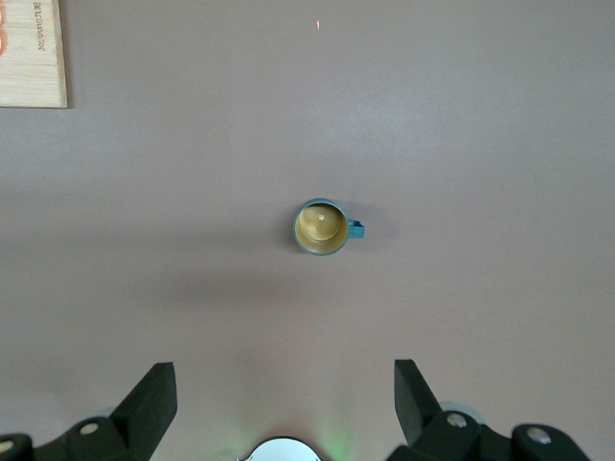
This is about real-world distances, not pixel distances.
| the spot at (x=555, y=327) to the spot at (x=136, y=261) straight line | 29.9 inches |
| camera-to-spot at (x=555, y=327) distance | 25.9 inches |
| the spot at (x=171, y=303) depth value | 26.6 inches |
